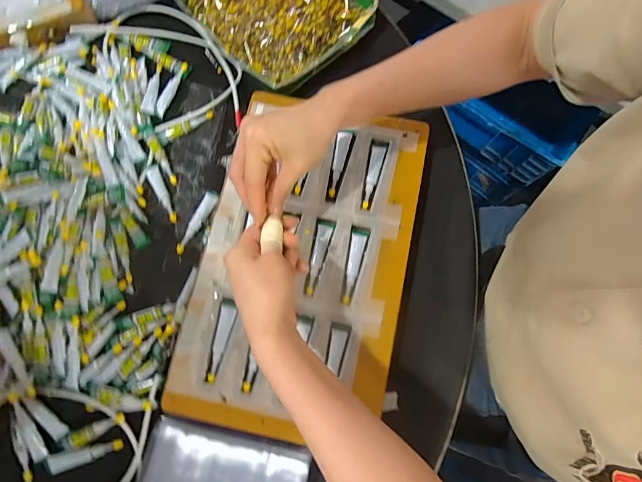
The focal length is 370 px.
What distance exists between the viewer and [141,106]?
484 millimetres

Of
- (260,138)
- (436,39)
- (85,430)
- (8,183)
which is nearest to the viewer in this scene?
(260,138)

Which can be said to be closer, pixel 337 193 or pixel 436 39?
pixel 436 39

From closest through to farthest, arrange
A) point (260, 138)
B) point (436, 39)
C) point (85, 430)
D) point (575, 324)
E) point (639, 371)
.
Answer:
1. point (639, 371)
2. point (575, 324)
3. point (260, 138)
4. point (436, 39)
5. point (85, 430)

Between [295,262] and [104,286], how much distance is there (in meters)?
0.247

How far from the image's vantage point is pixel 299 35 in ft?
1.638

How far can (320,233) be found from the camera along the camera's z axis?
425 millimetres

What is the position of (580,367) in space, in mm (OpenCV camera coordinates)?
(148, 72, 211)

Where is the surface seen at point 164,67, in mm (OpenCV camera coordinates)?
(-218, -241, 514)

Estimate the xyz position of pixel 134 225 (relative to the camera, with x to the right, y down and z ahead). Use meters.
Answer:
(-0.230, -0.019, 0.455)

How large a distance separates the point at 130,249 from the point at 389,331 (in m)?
0.324

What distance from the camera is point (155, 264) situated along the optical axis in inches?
17.80

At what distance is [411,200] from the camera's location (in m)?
0.434

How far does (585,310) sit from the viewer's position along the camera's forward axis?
0.210m

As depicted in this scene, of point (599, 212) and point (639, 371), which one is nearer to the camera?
point (639, 371)

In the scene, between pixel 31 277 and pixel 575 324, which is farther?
pixel 31 277

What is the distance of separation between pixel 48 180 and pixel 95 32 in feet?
0.734

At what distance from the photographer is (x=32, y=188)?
0.440 meters

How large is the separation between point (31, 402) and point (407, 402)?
415mm

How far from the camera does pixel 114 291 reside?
0.433 metres

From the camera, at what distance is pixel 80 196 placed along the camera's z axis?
44.6 centimetres

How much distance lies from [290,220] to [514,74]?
0.254m

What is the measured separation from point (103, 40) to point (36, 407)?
47.3 centimetres
